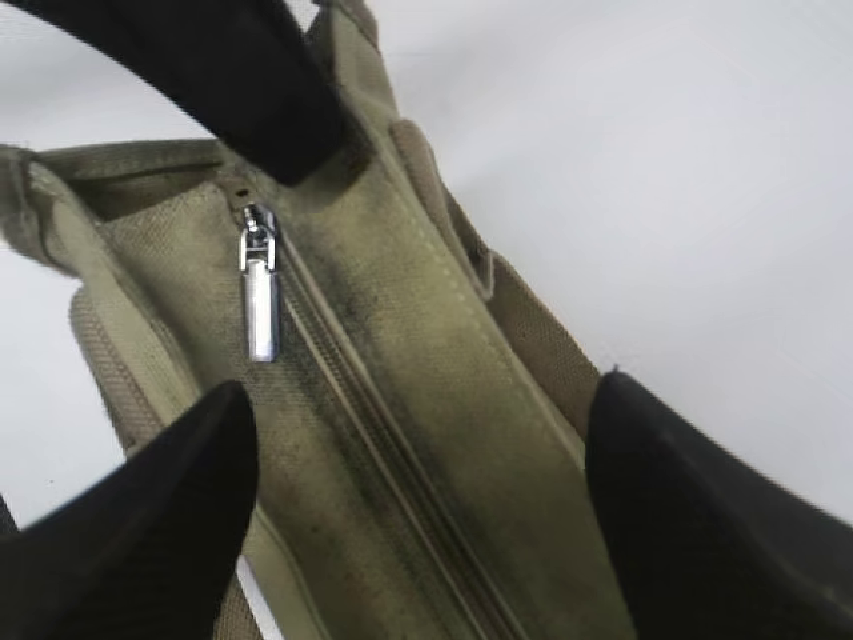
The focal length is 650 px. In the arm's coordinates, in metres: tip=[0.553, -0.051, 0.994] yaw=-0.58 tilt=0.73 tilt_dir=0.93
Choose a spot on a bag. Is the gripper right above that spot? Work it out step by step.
Bag: pixel (317, 274)
Spot straight below the gripper: (412, 448)
Error right in the image ~ -0.023 m
Error up in the image ~ 0.041 m
Image right, in the arm's axes = (cos(yaw), sin(yaw)) = (cos(-0.58), sin(-0.58)) = (0.836, -0.548)
Image up, in the arm's axes = (-sin(yaw), cos(yaw)) = (0.548, 0.836)
Move = error right * image right + error up * image up = -0.023 * (0.836, -0.548) + 0.041 * (0.548, 0.836) = (0.003, 0.047) m
New position = tip + move = (0.553, -0.051) + (0.003, 0.047) = (0.556, -0.004) m
Length of the move = sqrt(0.003**2 + 0.047**2) = 0.047 m
Lined up (within 0.02 m)? 0.047 >= 0.02, so no
